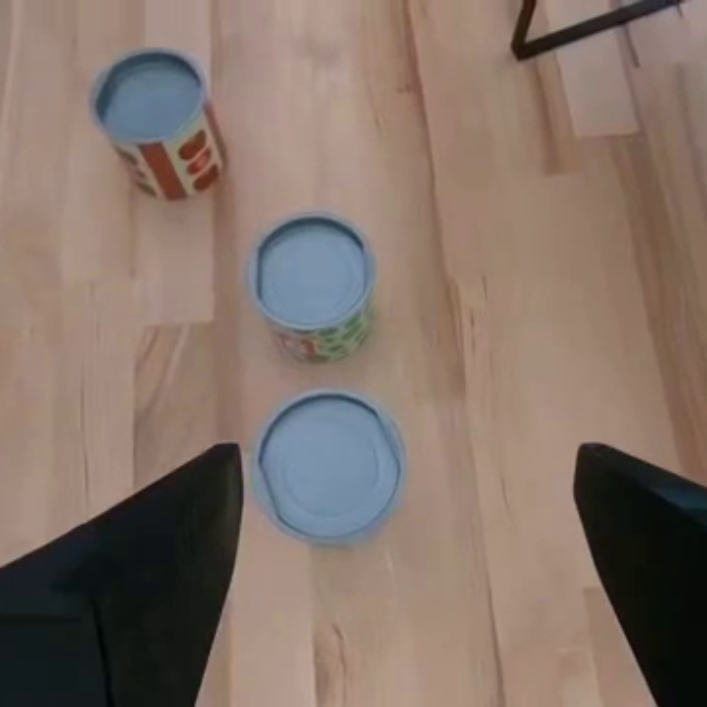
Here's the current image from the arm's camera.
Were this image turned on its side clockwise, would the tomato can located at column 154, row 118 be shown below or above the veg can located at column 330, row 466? Above
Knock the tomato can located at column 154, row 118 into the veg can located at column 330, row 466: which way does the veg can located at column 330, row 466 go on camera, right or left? Right
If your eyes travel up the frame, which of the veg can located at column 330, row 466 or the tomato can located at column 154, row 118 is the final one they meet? The tomato can
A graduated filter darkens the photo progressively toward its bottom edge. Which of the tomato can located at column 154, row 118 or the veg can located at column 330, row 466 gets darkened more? The veg can
